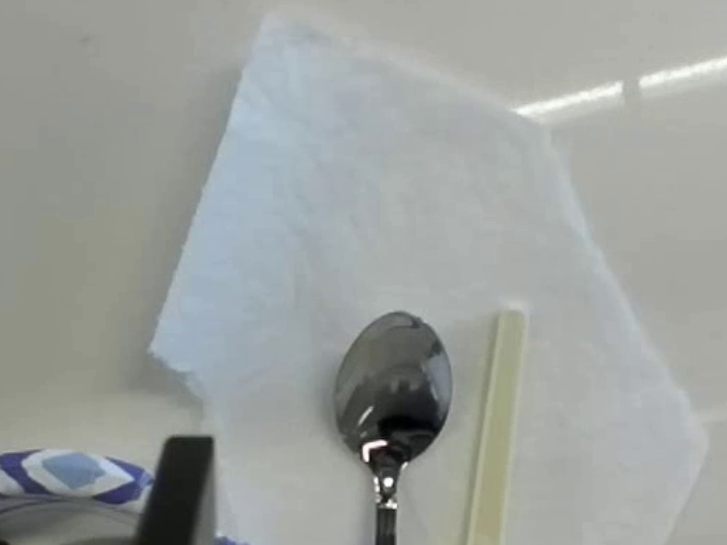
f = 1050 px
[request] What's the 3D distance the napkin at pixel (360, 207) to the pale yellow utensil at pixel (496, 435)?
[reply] Just about 3.3 inches.
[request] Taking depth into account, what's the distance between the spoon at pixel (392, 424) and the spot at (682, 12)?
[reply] ~5.6 inches
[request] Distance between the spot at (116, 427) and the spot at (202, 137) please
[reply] Roughly 3.6 inches in a straight line.
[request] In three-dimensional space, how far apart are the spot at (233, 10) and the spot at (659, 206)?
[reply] I get 5.4 inches.
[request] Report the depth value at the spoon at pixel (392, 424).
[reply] 11.9 inches.
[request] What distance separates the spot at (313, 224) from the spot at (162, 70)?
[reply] It's about 2.4 inches.
